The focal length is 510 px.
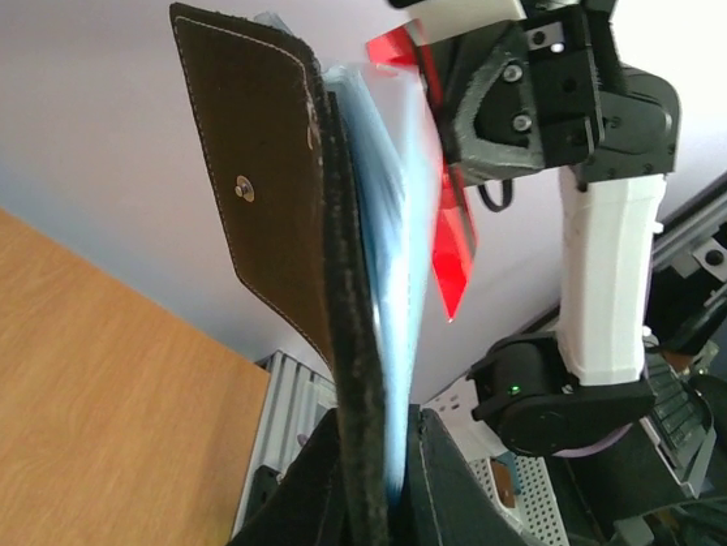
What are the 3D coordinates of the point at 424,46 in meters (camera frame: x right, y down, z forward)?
(0.027, -0.101, 0.222)

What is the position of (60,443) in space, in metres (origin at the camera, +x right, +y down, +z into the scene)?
(-0.310, 0.175, 0.532)

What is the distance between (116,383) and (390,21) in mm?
535

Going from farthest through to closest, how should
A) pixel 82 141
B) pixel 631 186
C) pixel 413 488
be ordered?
pixel 82 141 > pixel 631 186 > pixel 413 488

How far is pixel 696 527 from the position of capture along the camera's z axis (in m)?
3.007

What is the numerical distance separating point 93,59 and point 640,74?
59.5 centimetres

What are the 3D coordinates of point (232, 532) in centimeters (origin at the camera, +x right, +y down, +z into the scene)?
(-15.1, 29.9, 60.0)

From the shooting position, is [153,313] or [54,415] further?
[153,313]

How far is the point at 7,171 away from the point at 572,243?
706 millimetres

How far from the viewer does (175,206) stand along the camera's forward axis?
27.74 inches

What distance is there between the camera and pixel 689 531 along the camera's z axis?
3012 millimetres

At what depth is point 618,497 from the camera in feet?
6.009

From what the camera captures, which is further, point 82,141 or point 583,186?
point 82,141

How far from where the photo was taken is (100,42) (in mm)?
591

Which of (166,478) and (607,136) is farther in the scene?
(166,478)

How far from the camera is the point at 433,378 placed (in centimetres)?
88.5

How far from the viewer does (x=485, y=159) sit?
0.188 metres

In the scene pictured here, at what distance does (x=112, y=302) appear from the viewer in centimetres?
69.0

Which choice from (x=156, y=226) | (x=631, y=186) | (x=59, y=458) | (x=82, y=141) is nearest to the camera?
(x=631, y=186)

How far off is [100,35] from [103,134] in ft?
0.396

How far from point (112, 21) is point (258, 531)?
2.206 feet

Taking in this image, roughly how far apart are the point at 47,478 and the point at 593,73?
0.575 meters

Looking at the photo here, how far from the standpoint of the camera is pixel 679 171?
65.8 centimetres
